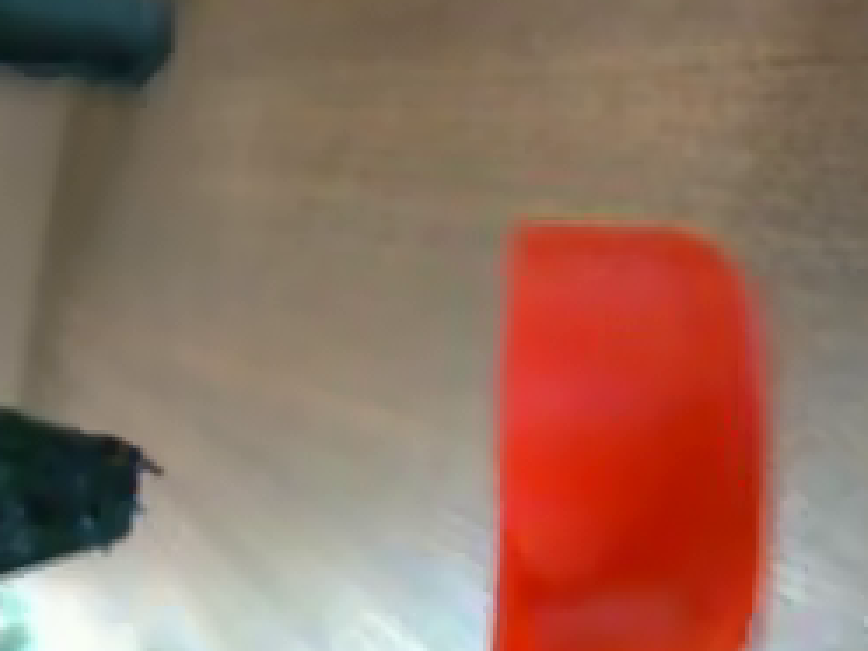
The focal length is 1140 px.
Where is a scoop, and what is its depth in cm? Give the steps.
Location: (628, 460)
Endpoints: (497, 530), (763, 545)
Span in the image = sqrt((763 - 497)**2 + (545 - 530)**2) = 266 px
Actual span ~ 2.7 cm
Distance = focal length * actual span / span in the image = 1140 * 2.7 / 266 = 11.6 cm
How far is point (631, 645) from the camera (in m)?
0.110
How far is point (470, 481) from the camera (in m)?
0.324
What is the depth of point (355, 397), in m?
0.390
